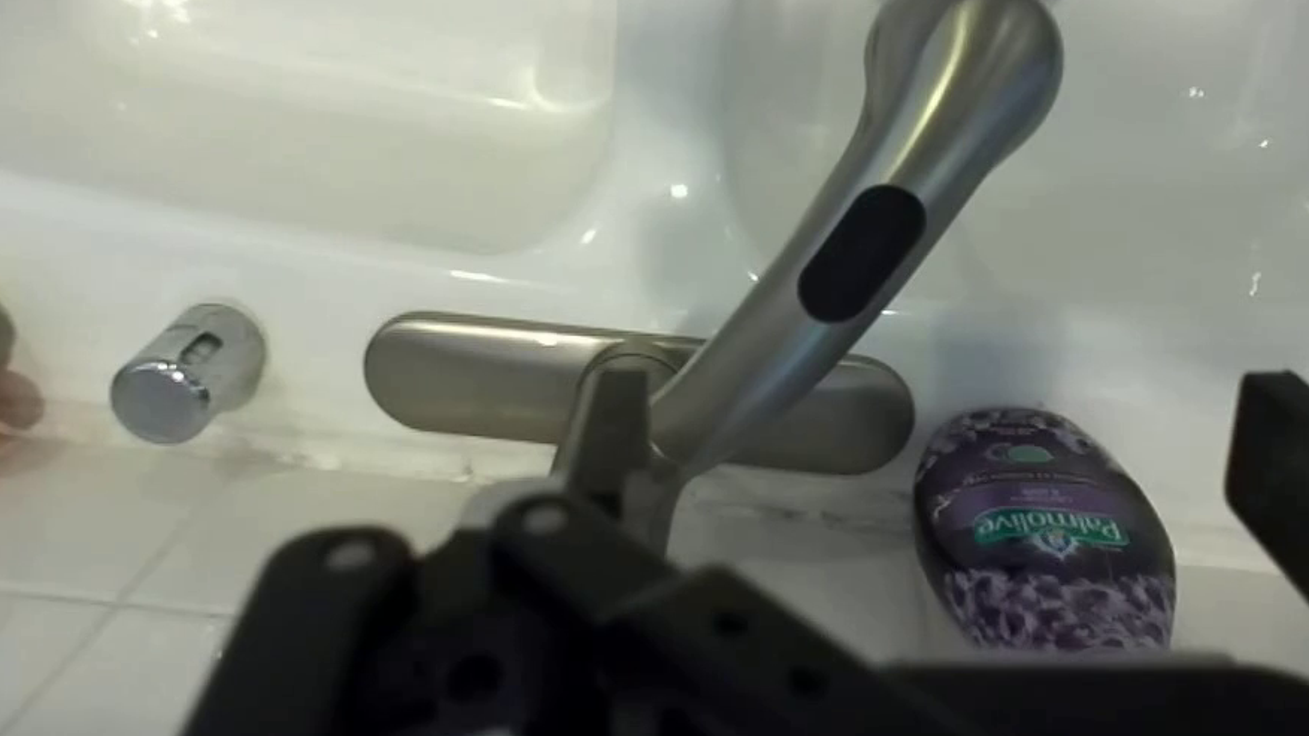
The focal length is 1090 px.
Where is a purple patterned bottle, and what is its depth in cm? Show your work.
Position in the image: (1044, 550)
Endpoints: (915, 529), (1163, 529)
Apparent size = 1163 - 915 = 248 px
True size ~ 9.9 cm
Depth = focal length * true size / apparent size = 1090 * 9.9 / 248 = 43.5 cm
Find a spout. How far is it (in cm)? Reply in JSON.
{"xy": [964, 39], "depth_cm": 27.5}
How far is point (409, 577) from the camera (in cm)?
10.9
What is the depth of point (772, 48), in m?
0.655
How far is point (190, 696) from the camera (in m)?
0.399
